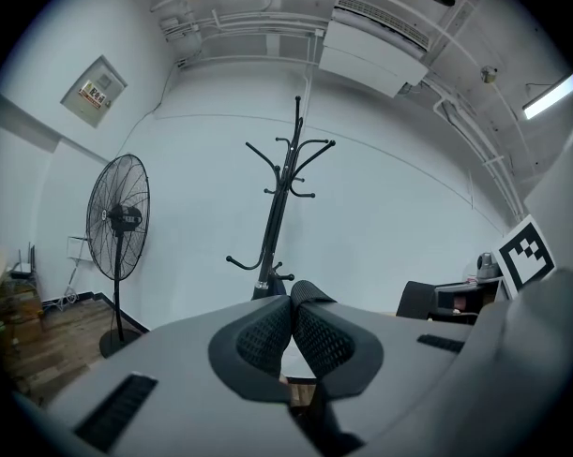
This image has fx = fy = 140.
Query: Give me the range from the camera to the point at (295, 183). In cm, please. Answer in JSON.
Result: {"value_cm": 110.6}
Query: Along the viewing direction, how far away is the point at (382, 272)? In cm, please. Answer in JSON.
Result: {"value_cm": 104.2}
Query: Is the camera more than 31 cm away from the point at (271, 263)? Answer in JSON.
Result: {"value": true}
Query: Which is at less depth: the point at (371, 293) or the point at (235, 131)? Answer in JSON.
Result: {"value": "point at (371, 293)"}
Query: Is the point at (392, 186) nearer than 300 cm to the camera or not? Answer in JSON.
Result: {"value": true}
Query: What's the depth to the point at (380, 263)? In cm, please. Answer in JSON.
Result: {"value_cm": 105.0}
